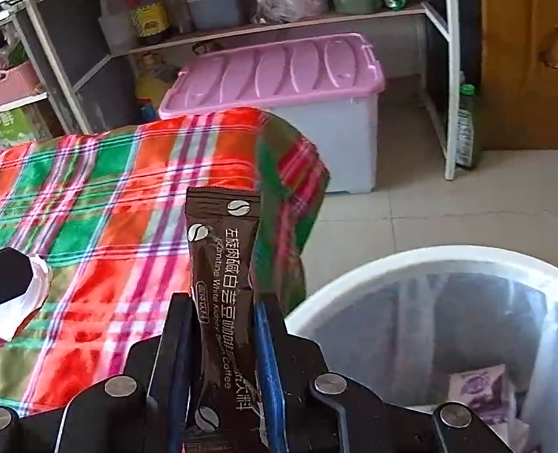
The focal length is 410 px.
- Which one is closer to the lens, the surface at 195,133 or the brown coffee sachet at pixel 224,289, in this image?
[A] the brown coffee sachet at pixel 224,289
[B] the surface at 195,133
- [A] the brown coffee sachet at pixel 224,289
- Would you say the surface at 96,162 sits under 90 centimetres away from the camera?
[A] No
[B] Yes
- [B] Yes
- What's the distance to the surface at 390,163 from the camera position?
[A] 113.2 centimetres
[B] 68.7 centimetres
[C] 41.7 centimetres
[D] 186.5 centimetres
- [A] 113.2 centimetres
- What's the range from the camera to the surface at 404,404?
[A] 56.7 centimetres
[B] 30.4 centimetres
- [B] 30.4 centimetres
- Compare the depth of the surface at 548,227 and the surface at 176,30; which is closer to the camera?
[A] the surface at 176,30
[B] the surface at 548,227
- [B] the surface at 548,227
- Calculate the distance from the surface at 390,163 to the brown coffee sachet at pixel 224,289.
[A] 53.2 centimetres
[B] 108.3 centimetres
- [B] 108.3 centimetres
